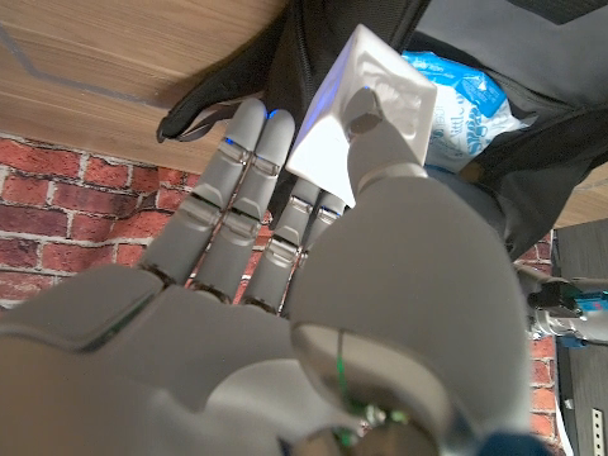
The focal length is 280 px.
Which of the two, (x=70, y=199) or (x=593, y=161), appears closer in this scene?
(x=593, y=161)

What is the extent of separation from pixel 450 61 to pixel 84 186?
2.530ft

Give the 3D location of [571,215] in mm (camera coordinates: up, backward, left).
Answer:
(26, -740, -669)

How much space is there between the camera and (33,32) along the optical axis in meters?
0.35

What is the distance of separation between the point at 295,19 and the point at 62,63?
0.39 m

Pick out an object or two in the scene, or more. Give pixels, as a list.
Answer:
- package [398, 95]

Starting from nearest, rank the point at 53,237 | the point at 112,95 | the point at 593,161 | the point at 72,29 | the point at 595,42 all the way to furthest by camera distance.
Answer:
the point at 595,42, the point at 593,161, the point at 72,29, the point at 112,95, the point at 53,237

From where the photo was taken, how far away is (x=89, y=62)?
0.40 m

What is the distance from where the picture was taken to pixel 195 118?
1.444 ft

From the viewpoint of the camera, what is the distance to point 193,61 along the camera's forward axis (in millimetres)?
383

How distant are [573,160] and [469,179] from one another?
11.4cm

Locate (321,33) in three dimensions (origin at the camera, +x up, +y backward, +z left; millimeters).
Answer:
(133, -214, -12)

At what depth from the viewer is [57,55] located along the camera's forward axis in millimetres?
387

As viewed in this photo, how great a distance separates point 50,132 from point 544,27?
813 millimetres

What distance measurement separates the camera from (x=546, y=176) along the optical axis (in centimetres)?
32.9

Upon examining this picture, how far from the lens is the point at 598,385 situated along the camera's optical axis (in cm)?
154.2

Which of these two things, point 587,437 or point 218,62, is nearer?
point 218,62

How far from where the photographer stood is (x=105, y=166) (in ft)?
2.23
